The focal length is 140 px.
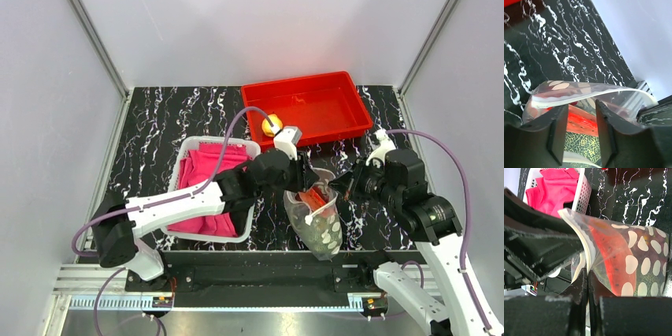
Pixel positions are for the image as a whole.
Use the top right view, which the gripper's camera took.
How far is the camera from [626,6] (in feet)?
1.734

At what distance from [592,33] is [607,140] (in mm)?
487

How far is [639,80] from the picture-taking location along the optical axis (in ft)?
2.133

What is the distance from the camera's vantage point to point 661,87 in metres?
0.609

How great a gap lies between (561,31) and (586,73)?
15.6cm

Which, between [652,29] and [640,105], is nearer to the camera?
[640,105]

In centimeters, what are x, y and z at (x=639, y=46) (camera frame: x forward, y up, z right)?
(57.6, 15.8, 21.3)

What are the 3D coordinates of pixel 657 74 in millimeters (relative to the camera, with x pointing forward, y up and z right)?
(588, 43, 298)

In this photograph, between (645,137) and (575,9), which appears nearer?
(645,137)

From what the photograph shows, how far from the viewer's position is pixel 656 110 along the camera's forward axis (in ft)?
0.440

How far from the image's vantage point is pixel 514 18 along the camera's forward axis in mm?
357

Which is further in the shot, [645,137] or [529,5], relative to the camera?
[529,5]

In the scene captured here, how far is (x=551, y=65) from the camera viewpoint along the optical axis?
1.276 ft

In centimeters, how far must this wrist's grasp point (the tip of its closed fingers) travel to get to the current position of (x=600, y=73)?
35.4

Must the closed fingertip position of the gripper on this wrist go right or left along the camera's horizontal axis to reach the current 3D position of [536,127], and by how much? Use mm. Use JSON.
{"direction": "left", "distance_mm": 21}

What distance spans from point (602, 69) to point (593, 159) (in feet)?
0.970

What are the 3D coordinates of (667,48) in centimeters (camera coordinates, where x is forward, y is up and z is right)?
(51.6, 13.2, 29.7)

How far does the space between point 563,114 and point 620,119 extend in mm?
47

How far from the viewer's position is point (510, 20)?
0.349 meters

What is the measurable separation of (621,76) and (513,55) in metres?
0.389

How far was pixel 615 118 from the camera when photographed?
0.307 feet

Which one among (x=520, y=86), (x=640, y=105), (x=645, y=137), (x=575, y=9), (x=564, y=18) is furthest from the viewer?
(x=575, y=9)

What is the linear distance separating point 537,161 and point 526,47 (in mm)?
355

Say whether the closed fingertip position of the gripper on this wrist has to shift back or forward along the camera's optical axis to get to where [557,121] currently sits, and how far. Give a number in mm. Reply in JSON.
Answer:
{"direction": "back", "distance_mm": 63}

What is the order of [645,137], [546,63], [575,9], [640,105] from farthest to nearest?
[575,9]
[546,63]
[640,105]
[645,137]

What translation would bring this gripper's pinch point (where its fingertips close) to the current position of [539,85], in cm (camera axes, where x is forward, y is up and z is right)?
(20.5, 1.7, -12.0)

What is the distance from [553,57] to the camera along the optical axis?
1.311ft
